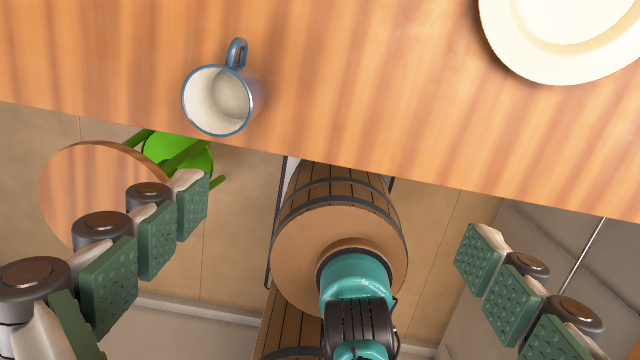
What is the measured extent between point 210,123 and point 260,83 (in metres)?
0.09

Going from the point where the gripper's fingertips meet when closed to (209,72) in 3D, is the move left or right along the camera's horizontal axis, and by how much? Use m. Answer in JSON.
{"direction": "left", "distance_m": 0.157}

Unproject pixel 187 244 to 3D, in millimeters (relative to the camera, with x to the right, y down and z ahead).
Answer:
(-699, 340, 1718)

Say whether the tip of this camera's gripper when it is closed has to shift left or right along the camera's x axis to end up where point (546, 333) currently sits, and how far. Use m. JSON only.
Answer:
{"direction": "right", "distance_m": 0.058}

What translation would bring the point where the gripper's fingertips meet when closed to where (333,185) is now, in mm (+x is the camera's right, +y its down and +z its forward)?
(29, -3, 730)

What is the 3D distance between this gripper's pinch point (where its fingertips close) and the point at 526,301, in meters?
0.08

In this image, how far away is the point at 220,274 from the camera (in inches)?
70.12

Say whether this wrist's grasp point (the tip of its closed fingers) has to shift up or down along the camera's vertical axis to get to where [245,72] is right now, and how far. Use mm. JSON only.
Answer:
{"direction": "up", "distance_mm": 160}

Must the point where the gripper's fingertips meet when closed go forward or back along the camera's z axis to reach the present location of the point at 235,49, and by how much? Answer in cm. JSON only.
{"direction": "forward", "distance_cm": 24.8}

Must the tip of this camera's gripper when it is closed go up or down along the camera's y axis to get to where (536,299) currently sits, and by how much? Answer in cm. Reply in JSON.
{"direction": "down", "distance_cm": 2.0}

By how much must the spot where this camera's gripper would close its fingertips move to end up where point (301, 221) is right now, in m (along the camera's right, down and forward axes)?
(-0.053, 0.084, 0.652)

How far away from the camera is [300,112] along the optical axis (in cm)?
50.2

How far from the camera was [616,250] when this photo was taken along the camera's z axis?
0.93 meters

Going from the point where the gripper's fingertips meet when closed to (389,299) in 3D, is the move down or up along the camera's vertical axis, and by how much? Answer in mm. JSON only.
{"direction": "down", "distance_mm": 242}

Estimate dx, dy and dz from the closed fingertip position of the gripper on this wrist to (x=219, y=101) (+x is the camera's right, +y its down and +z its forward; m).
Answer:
(-0.160, -0.137, 0.346)

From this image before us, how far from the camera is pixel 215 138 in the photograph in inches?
20.58

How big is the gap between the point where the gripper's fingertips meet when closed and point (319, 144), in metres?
0.38

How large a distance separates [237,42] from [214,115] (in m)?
0.12

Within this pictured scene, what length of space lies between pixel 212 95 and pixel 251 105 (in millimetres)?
121

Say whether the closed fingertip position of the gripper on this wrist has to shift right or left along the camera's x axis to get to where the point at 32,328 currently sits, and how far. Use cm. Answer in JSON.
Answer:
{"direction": "left", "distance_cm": 6.6}
